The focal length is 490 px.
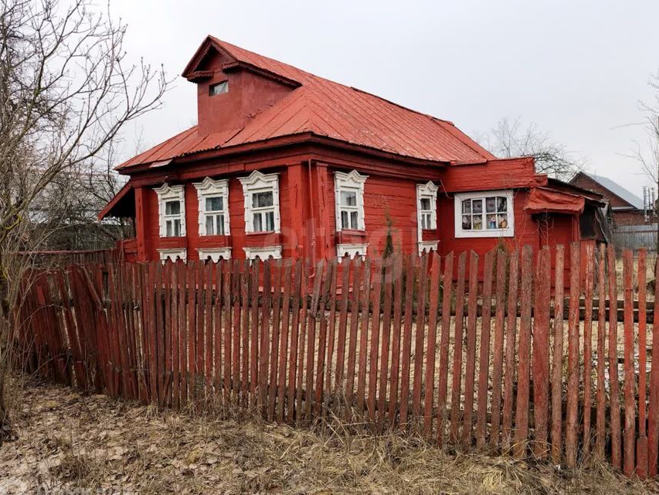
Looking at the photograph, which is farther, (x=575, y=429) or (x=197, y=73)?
(x=197, y=73)

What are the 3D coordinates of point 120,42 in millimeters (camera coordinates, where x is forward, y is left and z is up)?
(4982, 2096, 2057)

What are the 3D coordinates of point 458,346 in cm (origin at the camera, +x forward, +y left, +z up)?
(372, -99, -76)

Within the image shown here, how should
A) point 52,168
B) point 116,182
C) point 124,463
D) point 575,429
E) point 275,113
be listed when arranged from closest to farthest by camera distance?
point 575,429 < point 124,463 < point 52,168 < point 275,113 < point 116,182

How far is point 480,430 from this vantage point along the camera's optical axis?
3.58 metres

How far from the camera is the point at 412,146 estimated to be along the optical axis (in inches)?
519

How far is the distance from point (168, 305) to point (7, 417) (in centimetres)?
173

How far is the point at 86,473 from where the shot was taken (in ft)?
12.5

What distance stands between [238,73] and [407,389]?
10.4 metres

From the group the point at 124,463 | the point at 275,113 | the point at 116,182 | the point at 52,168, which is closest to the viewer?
the point at 124,463

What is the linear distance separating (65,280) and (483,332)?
4931mm

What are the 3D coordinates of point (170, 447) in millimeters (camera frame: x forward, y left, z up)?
(4196, 1346, -1692)

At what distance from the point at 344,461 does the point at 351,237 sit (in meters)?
7.50

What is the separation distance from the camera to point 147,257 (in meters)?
13.4

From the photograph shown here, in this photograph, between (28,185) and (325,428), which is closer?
(325,428)

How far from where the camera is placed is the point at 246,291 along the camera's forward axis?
4.80 m

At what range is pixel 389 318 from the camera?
13.3 ft

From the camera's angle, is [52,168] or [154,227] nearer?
[52,168]

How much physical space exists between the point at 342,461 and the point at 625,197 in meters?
50.0

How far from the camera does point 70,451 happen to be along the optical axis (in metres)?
4.13

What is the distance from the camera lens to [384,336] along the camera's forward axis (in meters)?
4.06

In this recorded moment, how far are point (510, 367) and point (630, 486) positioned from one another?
1012 millimetres

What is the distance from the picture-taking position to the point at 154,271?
5.37m
